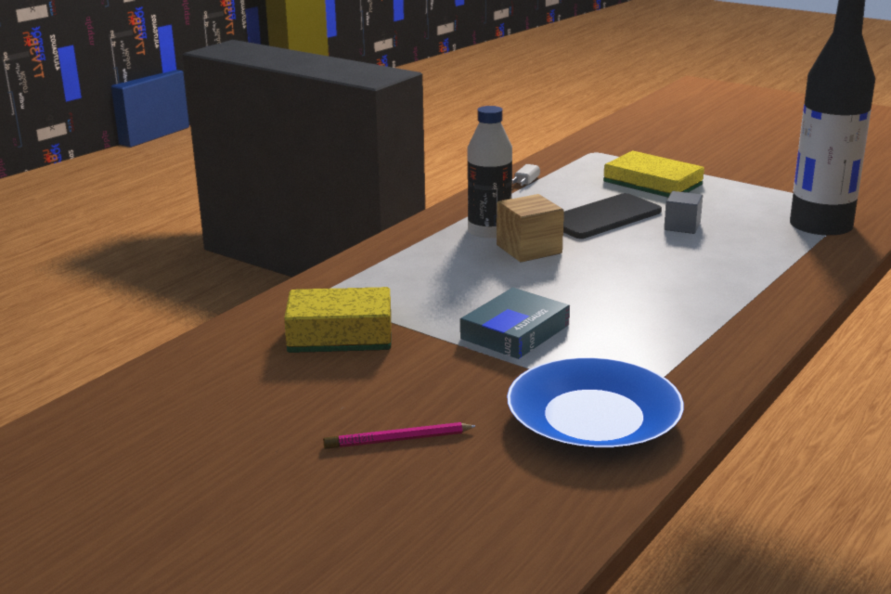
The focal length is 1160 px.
Is the pencil located at 395,434 less than 2 ft out from the lens? Answer yes or no.
=> no
Check whether the sponge located at 652,174 lies at a greater depth than the spot at 598,367. Answer yes or no.
=> yes
depth from camera for the cube located at 529,227
Answer in a sentence.
=> It's about 4.4 ft away.
How long would a straight line from the sponge located at 652,174 to the cube located at 529,227 be? Tell me briefly.
=> Straight line: 0.9 ft.
